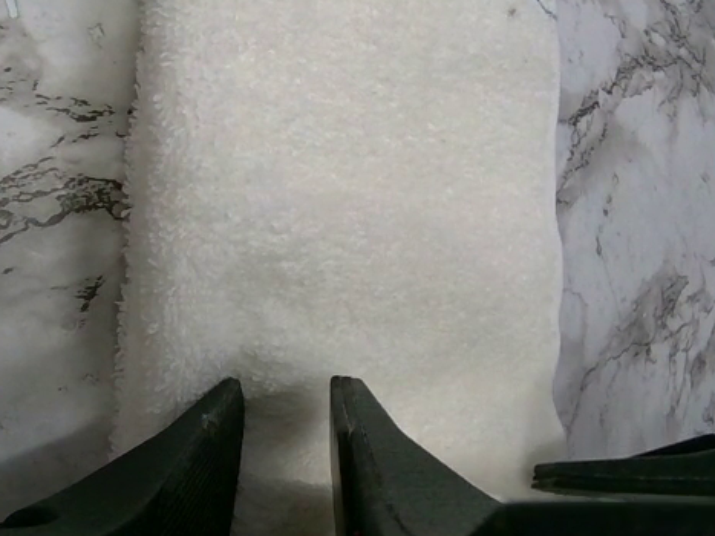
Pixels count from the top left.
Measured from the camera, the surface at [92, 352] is 129 mm away.
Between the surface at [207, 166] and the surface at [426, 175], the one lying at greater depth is the surface at [426, 175].
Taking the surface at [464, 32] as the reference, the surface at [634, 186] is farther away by 129 mm.
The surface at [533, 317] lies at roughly 215 mm from the camera.
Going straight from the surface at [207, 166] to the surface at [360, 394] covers 58 mm.
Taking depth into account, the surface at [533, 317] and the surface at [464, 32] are 89 mm apart.
